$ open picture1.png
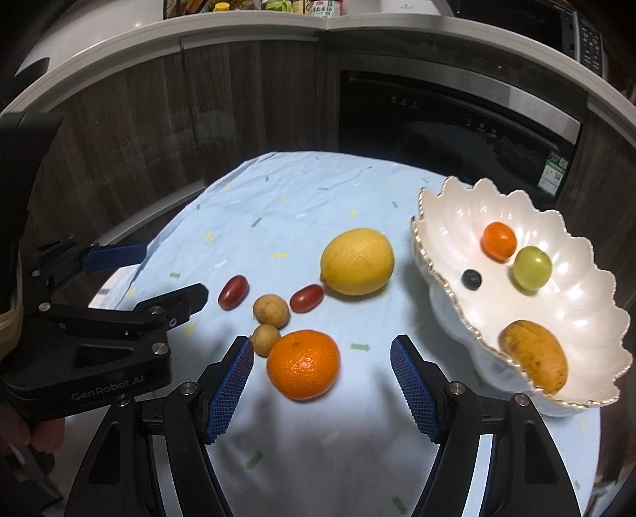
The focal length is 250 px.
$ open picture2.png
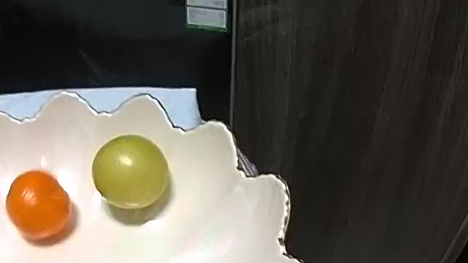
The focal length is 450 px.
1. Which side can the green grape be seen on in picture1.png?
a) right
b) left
a) right
